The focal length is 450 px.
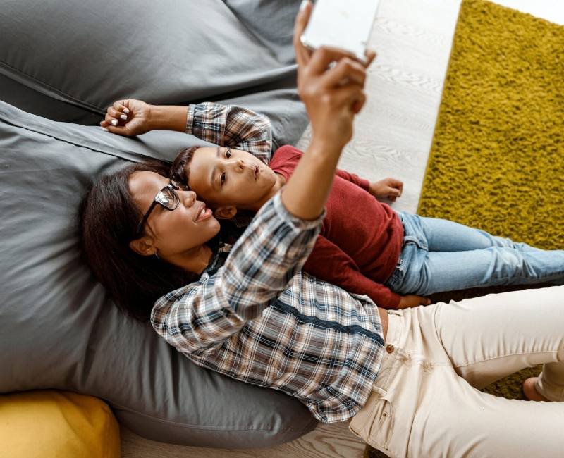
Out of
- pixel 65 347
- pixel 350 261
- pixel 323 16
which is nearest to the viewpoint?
pixel 323 16

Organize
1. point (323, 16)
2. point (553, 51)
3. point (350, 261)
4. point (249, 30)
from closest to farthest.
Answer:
point (323, 16), point (350, 261), point (249, 30), point (553, 51)

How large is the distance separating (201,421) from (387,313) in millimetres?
505

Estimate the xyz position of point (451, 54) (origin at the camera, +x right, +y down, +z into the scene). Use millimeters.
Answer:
(607, -624, 1626)

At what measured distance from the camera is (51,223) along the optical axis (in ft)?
3.22

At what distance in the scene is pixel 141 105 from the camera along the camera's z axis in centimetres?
115

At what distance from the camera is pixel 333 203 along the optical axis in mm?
1150

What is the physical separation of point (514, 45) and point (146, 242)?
148cm

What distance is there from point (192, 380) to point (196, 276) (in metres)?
0.24

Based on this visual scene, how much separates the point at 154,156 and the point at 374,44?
95cm

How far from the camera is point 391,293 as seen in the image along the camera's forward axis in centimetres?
120

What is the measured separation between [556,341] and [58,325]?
3.50ft

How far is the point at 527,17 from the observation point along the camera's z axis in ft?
5.50

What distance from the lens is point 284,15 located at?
4.32 ft

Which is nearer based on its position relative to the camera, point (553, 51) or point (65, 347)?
point (65, 347)

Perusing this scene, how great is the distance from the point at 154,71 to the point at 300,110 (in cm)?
42

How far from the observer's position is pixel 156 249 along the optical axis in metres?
0.96

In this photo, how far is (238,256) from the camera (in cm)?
68

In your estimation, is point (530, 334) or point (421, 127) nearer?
point (530, 334)

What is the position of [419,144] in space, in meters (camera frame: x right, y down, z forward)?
(0.46, -0.28, 1.52)

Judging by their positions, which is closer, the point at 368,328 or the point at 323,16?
the point at 323,16

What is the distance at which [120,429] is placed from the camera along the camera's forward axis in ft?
4.01

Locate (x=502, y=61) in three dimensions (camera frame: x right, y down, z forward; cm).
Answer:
(78, -59, 161)
